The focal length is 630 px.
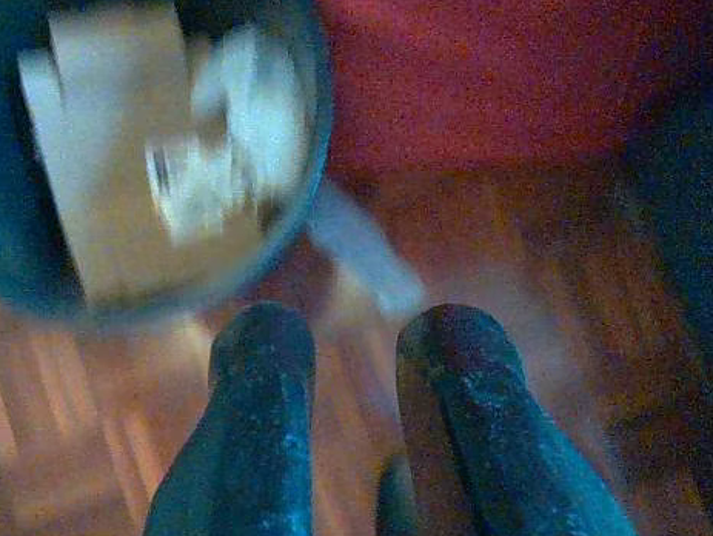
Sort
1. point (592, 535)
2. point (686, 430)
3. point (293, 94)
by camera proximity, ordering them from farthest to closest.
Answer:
1. point (686, 430)
2. point (293, 94)
3. point (592, 535)

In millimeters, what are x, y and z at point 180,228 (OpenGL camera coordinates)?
(-128, 28, -448)

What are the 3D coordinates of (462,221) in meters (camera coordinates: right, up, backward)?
(0.110, 0.048, -0.668)

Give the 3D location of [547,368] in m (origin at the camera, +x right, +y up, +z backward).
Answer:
(0.194, -0.104, -0.646)

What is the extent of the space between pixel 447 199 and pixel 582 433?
276 mm

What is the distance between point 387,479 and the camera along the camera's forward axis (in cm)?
60.0

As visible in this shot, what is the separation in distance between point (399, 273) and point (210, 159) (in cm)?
26.4

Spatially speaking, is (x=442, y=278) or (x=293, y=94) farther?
(x=442, y=278)

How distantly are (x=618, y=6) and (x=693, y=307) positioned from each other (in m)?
0.290

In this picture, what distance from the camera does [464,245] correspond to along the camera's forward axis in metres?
0.669

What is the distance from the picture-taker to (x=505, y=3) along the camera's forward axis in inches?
16.70

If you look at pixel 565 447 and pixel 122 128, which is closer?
pixel 565 447

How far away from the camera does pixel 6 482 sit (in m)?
0.602

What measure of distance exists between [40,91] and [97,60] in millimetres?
47

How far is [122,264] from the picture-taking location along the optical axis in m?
0.442

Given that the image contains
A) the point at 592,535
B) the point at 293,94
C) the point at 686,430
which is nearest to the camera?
the point at 592,535

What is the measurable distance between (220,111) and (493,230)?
329 mm

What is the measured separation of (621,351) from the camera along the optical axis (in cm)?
65.3

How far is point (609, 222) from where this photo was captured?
66.5cm

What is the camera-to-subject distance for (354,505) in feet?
2.019

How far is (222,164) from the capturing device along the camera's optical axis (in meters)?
0.451

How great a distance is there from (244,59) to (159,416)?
1.199 feet

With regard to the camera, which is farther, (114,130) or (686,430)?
(686,430)
